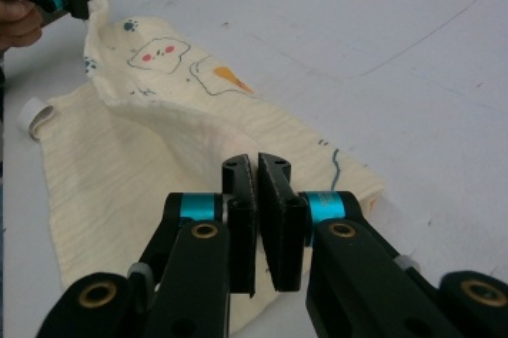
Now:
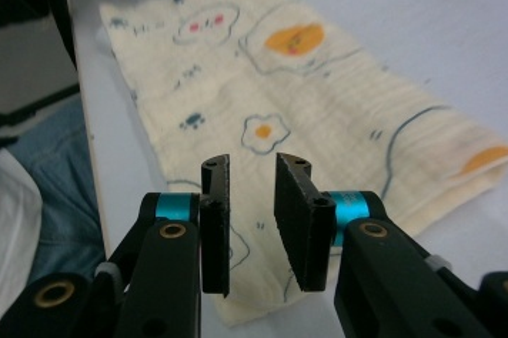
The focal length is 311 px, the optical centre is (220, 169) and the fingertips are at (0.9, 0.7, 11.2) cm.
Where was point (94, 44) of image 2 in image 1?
[17, 128]
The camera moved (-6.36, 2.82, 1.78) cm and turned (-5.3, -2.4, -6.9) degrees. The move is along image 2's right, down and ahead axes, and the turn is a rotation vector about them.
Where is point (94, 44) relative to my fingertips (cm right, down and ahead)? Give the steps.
Same point in image 1: (17, 128)
Lens distortion: small
Corrected for the turn = (17, 128) rotated by (5.3, 2.4, 6.9) degrees = (39, 76)
Disparity in x = 39 − 94 = -55 px
Pixels from centre = 39 − 220 = -181 px
Depth = (focal length × move right − pixels from centre × move ahead) / disparity = (311 × (-6.36) − (-181) × 1.78) / (-55) = (-1977.96 − (-322.18)) / (-55) = -1655.78 / (-55) = 30.1 cm
Right of the camera = (x − centre x) × depth / focal length = (94 − 220) × 30.1 / 311 = -12.2 cm
Down from the camera = (y − centre y) × depth / focal length = (44 − 169) × 30.1 / 311 = -12.1 cm
From the fingertips = (right, down, depth) − fingertips = (-12.2, -12.1, 30.1) − (0.9, 0.7, 11.2) = (-13.1, -12.8, 18.9) cm
Between the fingers? no
